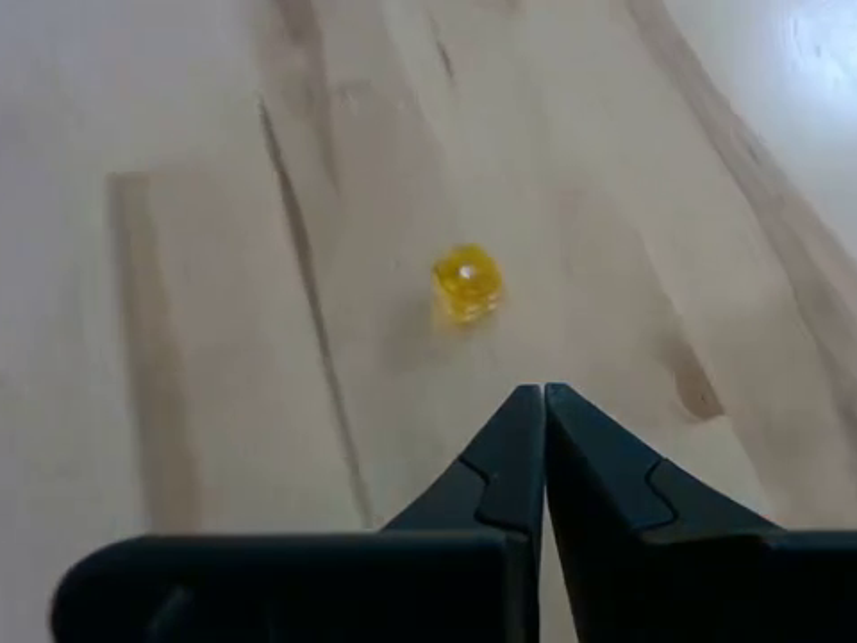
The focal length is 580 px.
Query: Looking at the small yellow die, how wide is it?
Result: 1.6 centimeters
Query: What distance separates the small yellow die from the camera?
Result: 13.5 centimeters
